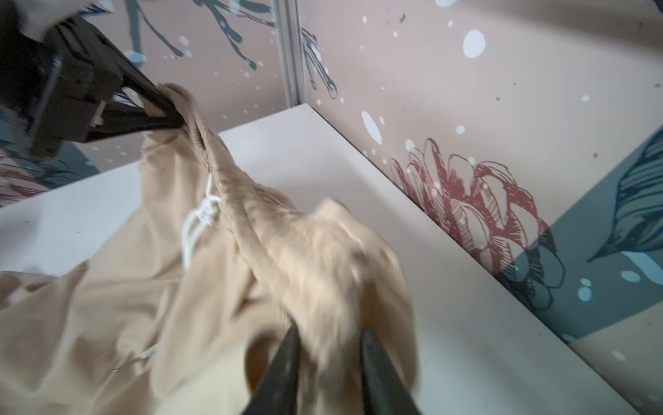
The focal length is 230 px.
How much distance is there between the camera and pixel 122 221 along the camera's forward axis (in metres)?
0.361

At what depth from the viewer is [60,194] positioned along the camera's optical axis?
1.313 feet

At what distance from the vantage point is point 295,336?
0.259 ft

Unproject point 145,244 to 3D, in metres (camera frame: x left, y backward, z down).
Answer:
(0.220, -0.276, 0.046)

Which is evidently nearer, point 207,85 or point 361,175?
point 361,175

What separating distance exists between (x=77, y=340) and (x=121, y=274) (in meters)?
0.065

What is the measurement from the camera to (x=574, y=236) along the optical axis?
22.4cm

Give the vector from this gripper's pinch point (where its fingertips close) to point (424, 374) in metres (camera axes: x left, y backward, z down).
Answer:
(-0.095, -0.138, 0.109)

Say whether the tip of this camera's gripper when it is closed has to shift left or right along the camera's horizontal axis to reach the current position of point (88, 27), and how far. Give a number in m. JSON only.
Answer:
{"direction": "left", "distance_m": 0.165}

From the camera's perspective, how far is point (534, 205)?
0.244 metres

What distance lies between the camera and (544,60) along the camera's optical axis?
19.6 cm

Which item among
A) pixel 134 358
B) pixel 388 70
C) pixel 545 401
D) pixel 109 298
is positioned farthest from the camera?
pixel 388 70

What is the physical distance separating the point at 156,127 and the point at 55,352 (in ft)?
0.790

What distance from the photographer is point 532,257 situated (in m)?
0.262

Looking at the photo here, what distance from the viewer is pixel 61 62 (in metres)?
0.122

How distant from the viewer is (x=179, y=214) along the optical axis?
255 mm

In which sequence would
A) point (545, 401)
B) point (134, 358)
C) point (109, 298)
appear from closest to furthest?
point (545, 401) → point (134, 358) → point (109, 298)

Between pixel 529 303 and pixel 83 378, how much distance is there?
485mm

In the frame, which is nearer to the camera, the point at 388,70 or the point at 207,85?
the point at 388,70

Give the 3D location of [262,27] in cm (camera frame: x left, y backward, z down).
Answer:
(14.3, -48.9, -34.7)

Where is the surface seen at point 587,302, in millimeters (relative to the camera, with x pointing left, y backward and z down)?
(-258, -232, 92)

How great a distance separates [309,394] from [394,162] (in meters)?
0.375

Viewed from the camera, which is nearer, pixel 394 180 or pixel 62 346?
pixel 62 346

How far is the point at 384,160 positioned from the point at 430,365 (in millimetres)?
292

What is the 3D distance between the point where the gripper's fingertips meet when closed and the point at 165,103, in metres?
0.230

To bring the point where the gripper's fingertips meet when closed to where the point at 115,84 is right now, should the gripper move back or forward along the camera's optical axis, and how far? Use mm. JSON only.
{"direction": "forward", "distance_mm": 52}

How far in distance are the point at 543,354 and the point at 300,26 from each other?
623 mm
